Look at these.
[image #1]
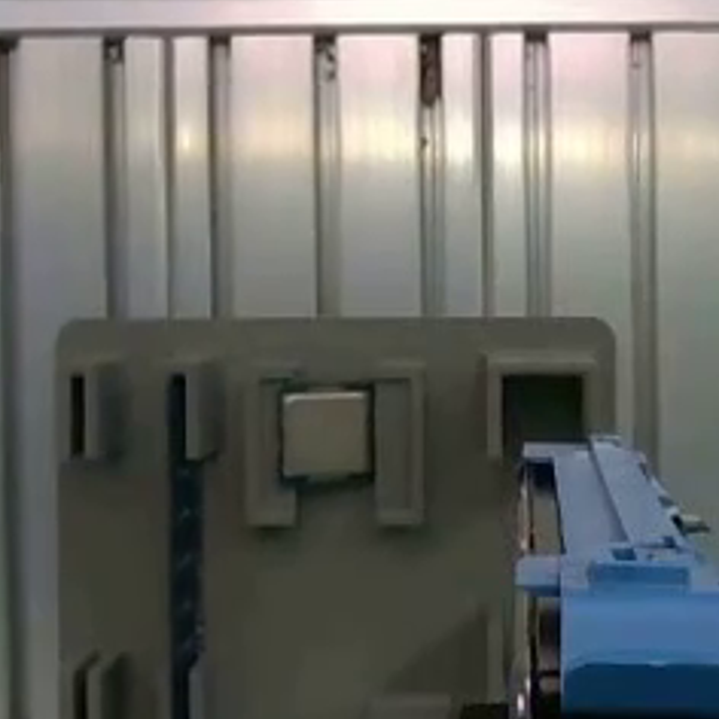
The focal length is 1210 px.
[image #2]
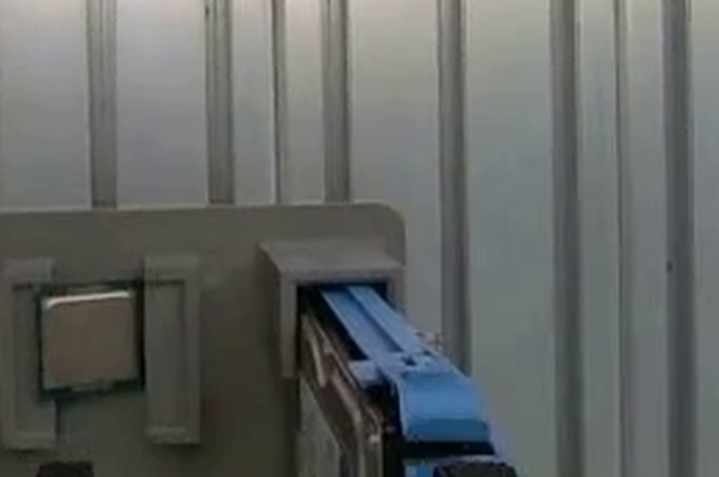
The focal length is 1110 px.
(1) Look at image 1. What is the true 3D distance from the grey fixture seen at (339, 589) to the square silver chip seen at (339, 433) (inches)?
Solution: 2.3 inches
